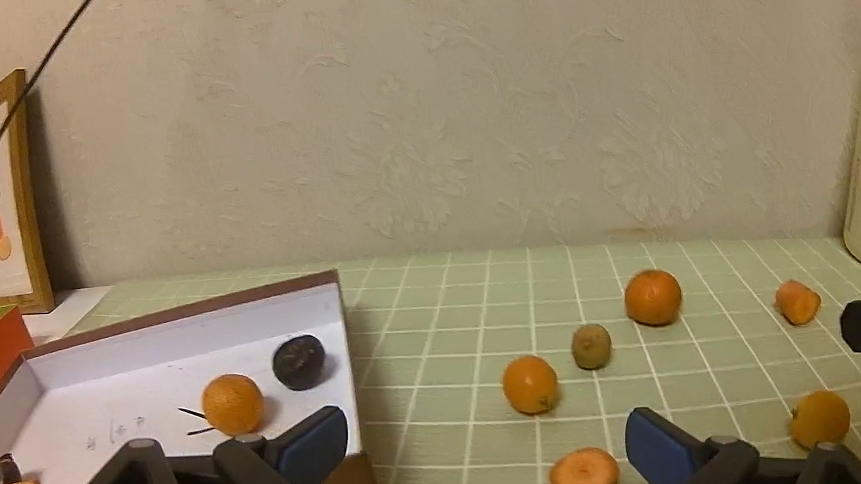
[request] With a horizontal ruler's zero at the left edge of the photo, which has the smaller reading, the orange fruit at <528, 380> or the dark fruit at <298, 362>?
A: the dark fruit
B: the orange fruit
[reply] A
[request] If the dark fruit at <298, 362> and the orange fruit at <528, 380> swapped places, would the dark fruit at <298, 362> end up farther left in the picture?
A: no
B: yes
[reply] A
[request] If the arm reached for the image centre instead of the brown box at <130, 374>, which way would it need to shift to reach the brown box at <130, 374>, right or left?
A: left
B: right
[reply] A
